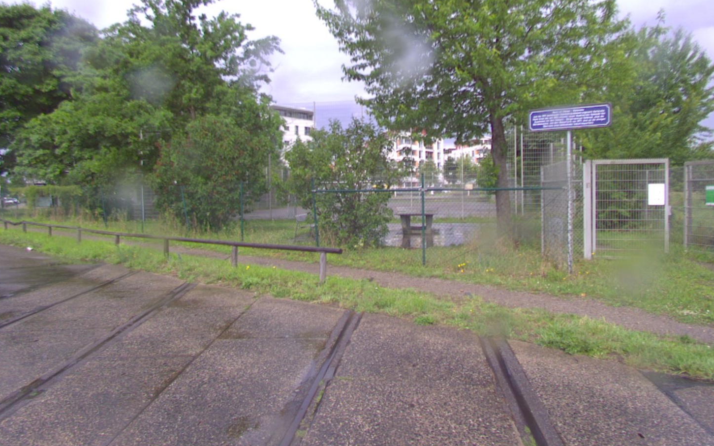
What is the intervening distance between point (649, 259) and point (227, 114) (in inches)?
635

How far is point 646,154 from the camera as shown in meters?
14.8

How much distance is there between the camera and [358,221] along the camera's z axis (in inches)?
493

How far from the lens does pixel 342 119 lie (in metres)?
25.2

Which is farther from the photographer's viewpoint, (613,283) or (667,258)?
(667,258)

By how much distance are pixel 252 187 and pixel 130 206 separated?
14.9 m

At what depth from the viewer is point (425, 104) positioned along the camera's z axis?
13081 mm

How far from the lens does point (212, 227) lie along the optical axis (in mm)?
17142

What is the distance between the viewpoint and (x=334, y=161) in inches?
482

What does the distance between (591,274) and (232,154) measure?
1201 cm

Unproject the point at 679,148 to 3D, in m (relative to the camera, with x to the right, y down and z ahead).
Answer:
(10.95, -2.47, 16.40)

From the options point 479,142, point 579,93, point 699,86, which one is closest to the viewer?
point 579,93

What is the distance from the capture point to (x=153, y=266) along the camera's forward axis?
10.3 m

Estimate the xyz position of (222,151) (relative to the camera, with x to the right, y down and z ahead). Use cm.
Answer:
(-437, -229, 1595)

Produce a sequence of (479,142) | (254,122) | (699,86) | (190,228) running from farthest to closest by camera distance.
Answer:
1. (699,86)
2. (254,122)
3. (190,228)
4. (479,142)

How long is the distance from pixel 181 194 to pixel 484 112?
1027 centimetres

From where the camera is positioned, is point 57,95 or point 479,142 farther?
point 57,95

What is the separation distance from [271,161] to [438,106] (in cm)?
1002

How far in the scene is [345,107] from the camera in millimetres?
25200

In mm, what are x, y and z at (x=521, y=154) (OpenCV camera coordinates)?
(10346, -4225, 30526)

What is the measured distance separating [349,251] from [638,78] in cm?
754

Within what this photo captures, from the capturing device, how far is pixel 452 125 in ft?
39.9

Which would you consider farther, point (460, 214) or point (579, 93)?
point (460, 214)
